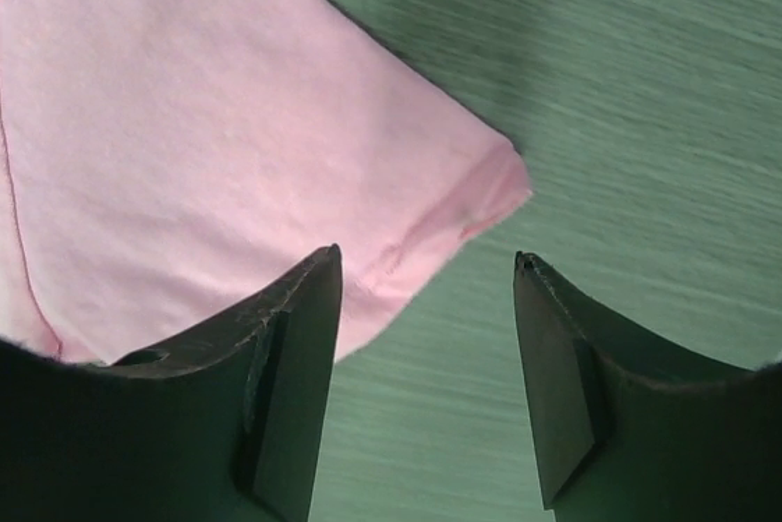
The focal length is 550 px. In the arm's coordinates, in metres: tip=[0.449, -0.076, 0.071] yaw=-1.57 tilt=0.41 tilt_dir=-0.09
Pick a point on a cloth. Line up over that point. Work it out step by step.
Cloth: at (198, 126)
Spot straight below the gripper: (424, 183)
Gap right in the picture: about -0.075 m
Gap up in the picture: about 0.022 m
Picture right, in the arm's axes = (cos(yaw), sin(yaw)) = (cos(-1.57), sin(-1.57)) = (0.001, -1.000)
Picture up, in the arm's axes = (-sin(yaw), cos(yaw)) = (1.000, 0.001)
Move = gap right * picture right + gap up * picture up = -0.075 * (0.001, -1.000) + 0.022 * (1.000, 0.001) = (0.022, 0.075) m
Goal = tip + move = (0.449, -0.076) + (0.022, 0.075) = (0.471, -0.001) m
Distance to move = sqrt(0.022^2 + 0.075^2) = 0.078 m
Lined up to begin with (within 0.02 m)? 0.078 >= 0.02, so no
